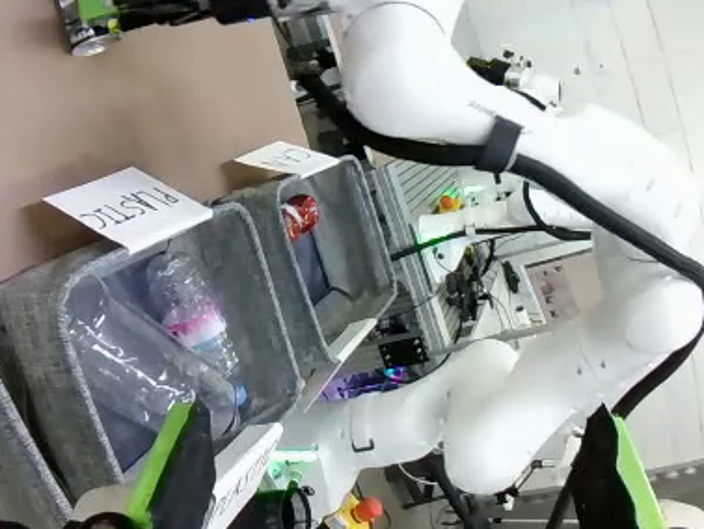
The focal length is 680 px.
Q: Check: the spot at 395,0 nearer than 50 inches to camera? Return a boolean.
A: true
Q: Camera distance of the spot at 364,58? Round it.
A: 20 inches
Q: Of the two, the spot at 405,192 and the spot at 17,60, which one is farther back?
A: the spot at 405,192
